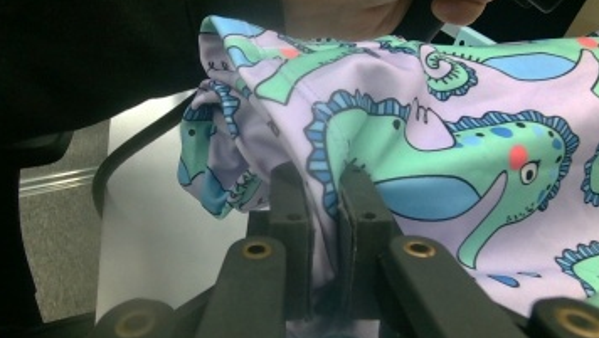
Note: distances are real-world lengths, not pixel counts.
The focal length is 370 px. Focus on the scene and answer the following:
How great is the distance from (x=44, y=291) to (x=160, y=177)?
35.79 inches

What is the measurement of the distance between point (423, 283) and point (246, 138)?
69mm

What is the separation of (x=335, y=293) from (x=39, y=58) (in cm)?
17.4

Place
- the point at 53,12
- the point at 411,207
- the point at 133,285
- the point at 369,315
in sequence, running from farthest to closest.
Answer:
the point at 133,285, the point at 53,12, the point at 411,207, the point at 369,315

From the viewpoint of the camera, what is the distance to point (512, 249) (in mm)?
133

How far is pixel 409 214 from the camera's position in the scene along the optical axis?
11.2cm

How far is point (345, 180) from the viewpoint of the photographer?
0.093m

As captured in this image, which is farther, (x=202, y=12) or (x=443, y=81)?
(x=202, y=12)

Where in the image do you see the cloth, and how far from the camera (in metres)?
(448, 170), 0.111 metres

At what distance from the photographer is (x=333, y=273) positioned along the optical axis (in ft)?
0.287

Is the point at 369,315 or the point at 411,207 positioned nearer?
the point at 369,315

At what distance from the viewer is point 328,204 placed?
9.0cm

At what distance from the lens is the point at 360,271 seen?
7.9cm

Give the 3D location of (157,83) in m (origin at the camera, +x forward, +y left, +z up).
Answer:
(0.189, 0.075, 0.045)

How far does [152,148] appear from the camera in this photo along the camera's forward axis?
0.345 metres

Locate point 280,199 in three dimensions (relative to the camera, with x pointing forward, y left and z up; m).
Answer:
(0.085, 0.005, -0.007)

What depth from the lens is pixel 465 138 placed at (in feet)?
0.395

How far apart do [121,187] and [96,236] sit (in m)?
0.933
